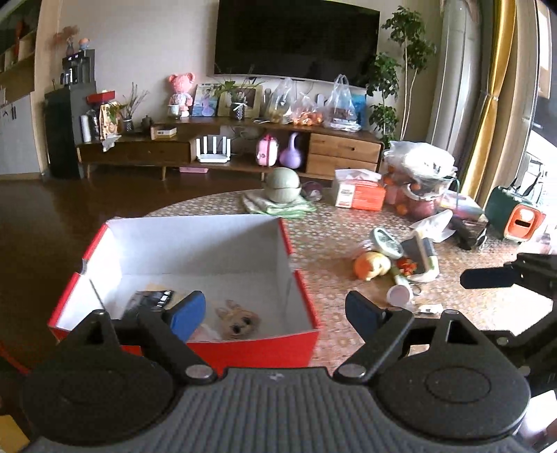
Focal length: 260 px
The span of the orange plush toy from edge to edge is forty-six millimetres.
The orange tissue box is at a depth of six hundred forty-five millimetres.
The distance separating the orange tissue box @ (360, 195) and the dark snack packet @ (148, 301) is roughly five hundred forty-nine millimetres.
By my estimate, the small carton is four hundred thirty-four millimetres from the camera.
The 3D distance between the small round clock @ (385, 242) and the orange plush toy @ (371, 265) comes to sixty-seven millimetres.
